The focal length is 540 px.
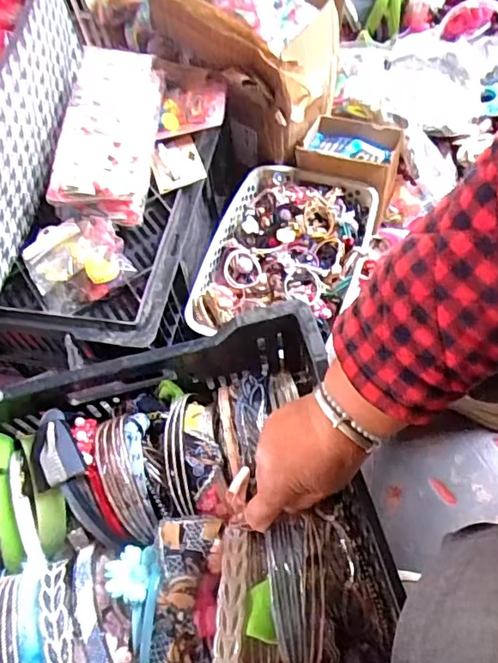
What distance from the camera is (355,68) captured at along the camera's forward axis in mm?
912

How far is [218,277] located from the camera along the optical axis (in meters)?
0.738

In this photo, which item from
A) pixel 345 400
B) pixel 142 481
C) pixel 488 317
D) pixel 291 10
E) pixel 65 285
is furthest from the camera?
pixel 291 10

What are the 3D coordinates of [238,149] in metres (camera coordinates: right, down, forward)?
(-0.015, -0.277, 0.852)

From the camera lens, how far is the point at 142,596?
45.3 centimetres

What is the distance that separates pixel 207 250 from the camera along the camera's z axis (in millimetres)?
764

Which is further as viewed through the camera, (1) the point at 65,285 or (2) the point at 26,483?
(1) the point at 65,285

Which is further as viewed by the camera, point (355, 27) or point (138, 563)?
point (355, 27)

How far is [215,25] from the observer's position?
68.0 cm

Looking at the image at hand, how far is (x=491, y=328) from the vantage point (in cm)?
29.9

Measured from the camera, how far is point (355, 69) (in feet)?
2.995

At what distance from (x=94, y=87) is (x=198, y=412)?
401mm

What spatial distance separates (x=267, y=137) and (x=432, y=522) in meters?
0.583

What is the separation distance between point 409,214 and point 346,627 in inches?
23.83

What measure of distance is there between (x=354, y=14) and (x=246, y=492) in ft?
3.273

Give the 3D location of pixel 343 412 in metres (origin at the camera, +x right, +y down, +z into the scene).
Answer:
(0.065, 0.056, 0.365)

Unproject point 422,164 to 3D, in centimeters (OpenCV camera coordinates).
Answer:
(26.7, -25.5, 83.8)

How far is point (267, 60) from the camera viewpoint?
0.684 metres

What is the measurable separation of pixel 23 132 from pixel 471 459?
63.7 centimetres

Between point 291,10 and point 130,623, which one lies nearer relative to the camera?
point 130,623

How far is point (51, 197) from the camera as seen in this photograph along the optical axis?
0.603 m

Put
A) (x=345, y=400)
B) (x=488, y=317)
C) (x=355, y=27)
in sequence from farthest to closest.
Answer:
(x=355, y=27), (x=345, y=400), (x=488, y=317)

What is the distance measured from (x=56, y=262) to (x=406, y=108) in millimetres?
609
